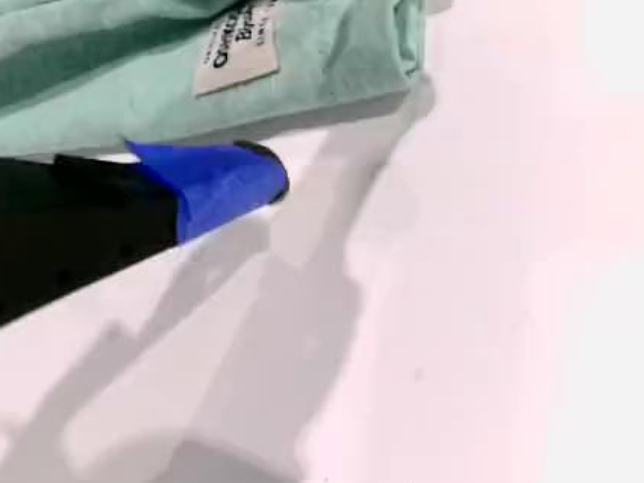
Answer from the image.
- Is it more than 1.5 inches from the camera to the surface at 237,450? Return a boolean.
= True
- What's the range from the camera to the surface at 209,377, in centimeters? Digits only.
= 10.1
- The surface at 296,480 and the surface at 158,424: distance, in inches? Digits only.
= 1.1
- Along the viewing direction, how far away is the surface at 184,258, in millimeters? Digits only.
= 109
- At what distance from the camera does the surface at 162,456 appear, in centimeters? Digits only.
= 10.1
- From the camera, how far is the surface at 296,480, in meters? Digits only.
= 0.089
